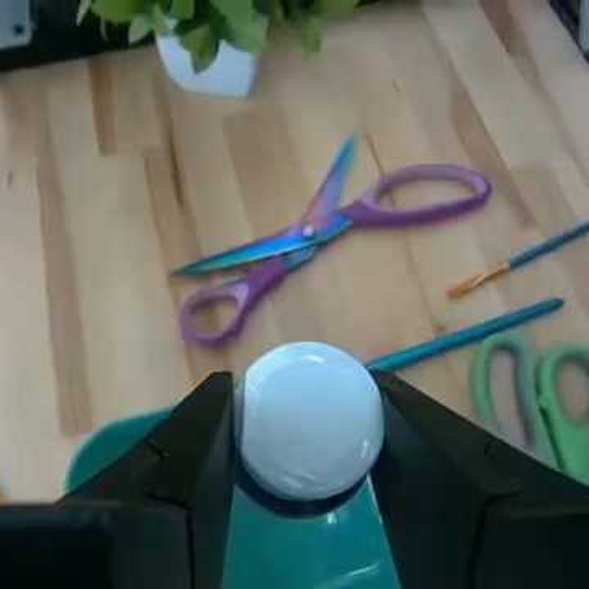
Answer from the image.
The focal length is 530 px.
how far sideways is the small teal container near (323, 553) from the tool tip
Right 0.9 inches.
how far ahead along the gripper direction is the small teal container
4.1 inches.
How far is it from the fingertips to the white cap near (308, 414)?
0.8 inches.
